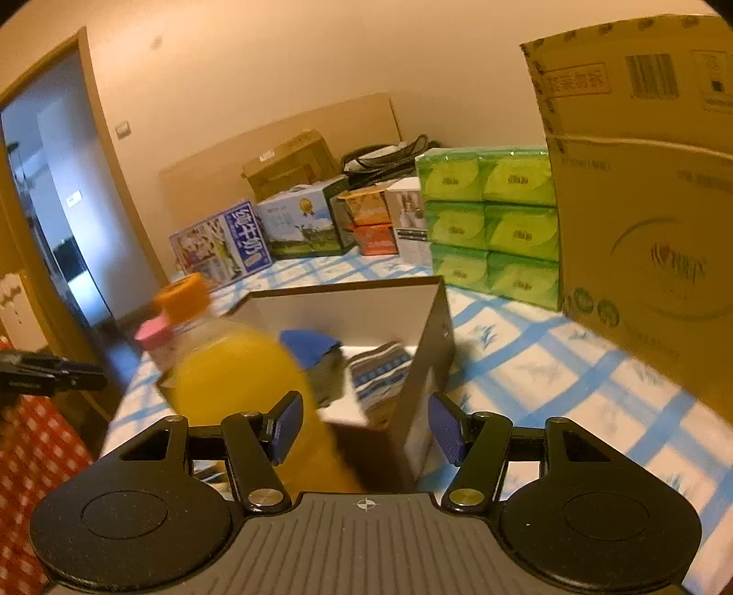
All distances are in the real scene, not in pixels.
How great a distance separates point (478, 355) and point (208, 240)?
86.5cm

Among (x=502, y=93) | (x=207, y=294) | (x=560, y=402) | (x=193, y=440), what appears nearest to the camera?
(x=193, y=440)

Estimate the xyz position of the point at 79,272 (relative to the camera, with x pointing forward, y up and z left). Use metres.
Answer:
(2.369, 0.418, 2.702)

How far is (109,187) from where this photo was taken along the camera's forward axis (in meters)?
2.184

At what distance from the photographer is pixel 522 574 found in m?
0.036

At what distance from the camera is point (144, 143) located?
1376 millimetres

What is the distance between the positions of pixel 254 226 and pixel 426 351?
0.840m

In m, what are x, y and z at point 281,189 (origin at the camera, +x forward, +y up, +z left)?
(1.446, 0.579, 0.384)

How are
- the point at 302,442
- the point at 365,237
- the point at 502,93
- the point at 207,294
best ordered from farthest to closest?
the point at 502,93 → the point at 365,237 → the point at 302,442 → the point at 207,294

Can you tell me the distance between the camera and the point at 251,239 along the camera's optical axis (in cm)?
101.4

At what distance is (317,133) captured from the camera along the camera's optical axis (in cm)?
148.7

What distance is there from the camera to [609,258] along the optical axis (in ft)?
1.103

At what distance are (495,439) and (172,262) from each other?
1.996 meters

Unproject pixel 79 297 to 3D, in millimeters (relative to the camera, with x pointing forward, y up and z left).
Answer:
(2455, 185, 2771)

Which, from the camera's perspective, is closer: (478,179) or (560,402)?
(560,402)

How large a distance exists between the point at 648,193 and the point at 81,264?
143.37 inches

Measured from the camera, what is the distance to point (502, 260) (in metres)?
0.526

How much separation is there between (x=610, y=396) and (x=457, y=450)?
34.4 cm

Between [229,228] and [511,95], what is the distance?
41.03 inches

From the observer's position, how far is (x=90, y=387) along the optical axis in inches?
9.86

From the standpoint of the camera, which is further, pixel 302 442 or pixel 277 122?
pixel 277 122

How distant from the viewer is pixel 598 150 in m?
0.278

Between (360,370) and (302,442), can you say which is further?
(360,370)
